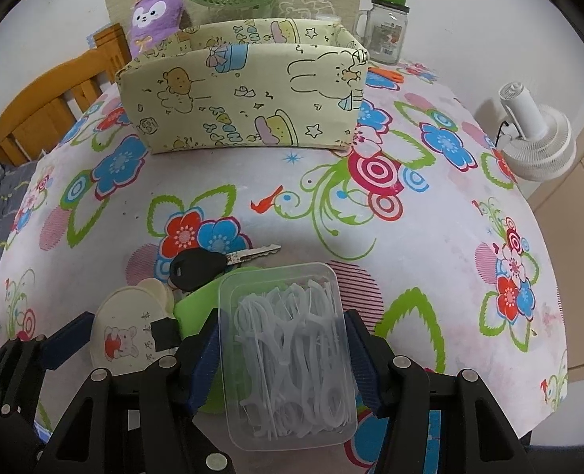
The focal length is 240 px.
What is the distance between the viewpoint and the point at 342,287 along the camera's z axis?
5.85 inches

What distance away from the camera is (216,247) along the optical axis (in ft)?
0.526

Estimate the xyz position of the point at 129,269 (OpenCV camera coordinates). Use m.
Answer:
(-0.120, 0.022, 0.150)

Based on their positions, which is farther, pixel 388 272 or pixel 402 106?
pixel 402 106

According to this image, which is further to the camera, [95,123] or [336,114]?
[95,123]

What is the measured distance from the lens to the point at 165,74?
129mm

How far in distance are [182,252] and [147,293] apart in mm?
39

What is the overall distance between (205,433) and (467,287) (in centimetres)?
20.5

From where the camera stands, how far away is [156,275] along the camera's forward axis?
14.9cm

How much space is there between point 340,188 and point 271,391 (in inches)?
5.95

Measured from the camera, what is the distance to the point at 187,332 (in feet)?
0.392

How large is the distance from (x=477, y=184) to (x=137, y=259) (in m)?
0.330

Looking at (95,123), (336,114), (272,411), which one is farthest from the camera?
(95,123)

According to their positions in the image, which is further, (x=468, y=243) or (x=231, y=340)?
(x=468, y=243)

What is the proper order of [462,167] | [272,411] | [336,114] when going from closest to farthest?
[272,411] < [336,114] < [462,167]

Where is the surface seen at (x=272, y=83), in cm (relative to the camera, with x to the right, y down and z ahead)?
(-1.3, -10.9, 14.7)

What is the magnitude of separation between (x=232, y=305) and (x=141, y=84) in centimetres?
17.6

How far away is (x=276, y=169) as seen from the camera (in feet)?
0.645

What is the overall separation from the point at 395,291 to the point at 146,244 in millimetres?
181

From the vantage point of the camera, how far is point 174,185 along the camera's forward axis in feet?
0.615

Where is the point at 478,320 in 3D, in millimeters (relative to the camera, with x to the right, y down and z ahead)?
(141, 60, 135)

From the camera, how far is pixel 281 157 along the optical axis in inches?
8.04

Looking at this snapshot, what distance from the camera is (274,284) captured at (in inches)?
4.91
